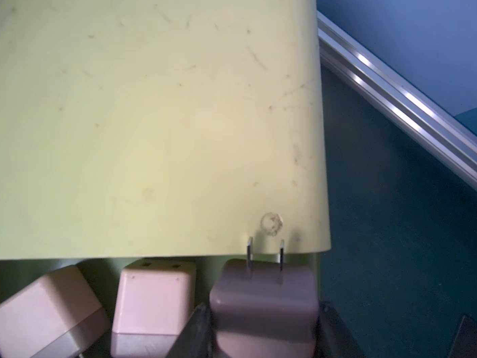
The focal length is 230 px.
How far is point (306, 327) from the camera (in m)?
0.08
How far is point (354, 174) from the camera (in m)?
0.34
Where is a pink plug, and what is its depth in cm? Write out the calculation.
Pixel: (264, 350)
Edge pixels: (213, 328), (315, 335)
Apparent span = √((315 − 213)² + (335 − 328)²) = 102 px
Physical span ≈ 3.8 cm
Distance from the camera = focal length × physical span ÷ apparent span = 230 × 3.8 ÷ 102 = 8.6 cm
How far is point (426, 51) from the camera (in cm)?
26.8
